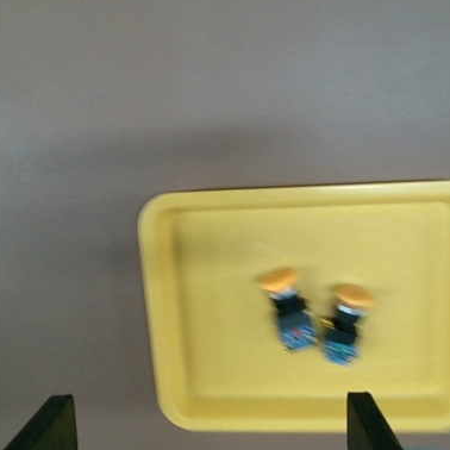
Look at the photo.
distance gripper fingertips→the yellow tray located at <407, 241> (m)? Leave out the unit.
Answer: 0.352
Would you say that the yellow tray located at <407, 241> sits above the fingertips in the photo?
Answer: yes
